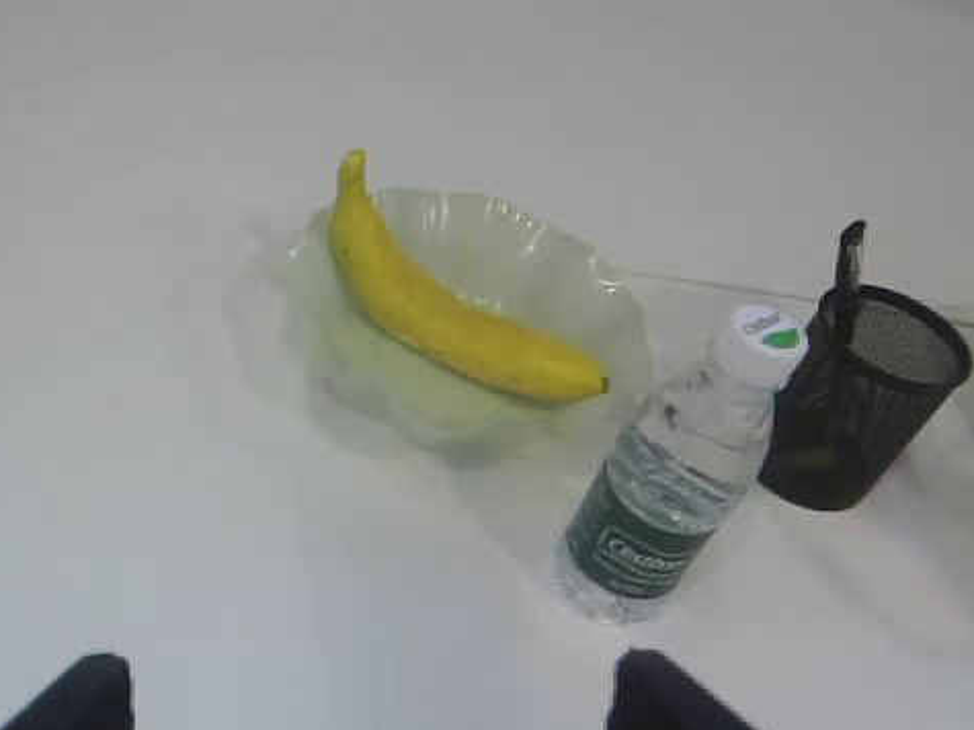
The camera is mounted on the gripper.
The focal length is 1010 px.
### If image x increased to the left instead, would the x of the white cap at pixel <759, 347> minus the x of the banana be positive or negative?
(a) positive
(b) negative
(b)

### Suppose the right arm holds the bottle at pixel <683, 462> and the left arm holds the white cap at pixel <759, 347>, each across its width. Which arm has its fingers closer together, left arm or right arm?
(a) right arm
(b) left arm
(b)

### Scanning the picture left to right like English text, which would you reach first, the white cap at pixel <759, 347> or the banana?
(a) the banana
(b) the white cap
(a)

### If you stood behind the camera looking the way it points, which hand would be on the side of the bottle at pixel <683, 462>: left or right?
(a) right
(b) left
(a)

